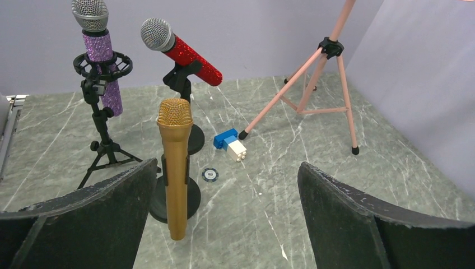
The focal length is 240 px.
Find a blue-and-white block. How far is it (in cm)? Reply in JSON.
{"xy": [236, 151], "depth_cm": 60.6}
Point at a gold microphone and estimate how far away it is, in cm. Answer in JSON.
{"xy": [175, 120], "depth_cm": 32.1}
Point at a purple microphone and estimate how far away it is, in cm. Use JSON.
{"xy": [94, 35], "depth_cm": 39.1}
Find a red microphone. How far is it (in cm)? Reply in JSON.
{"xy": [162, 41], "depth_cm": 38.7}
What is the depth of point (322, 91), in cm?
92.3
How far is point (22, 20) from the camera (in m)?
0.544
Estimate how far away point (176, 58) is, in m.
0.441
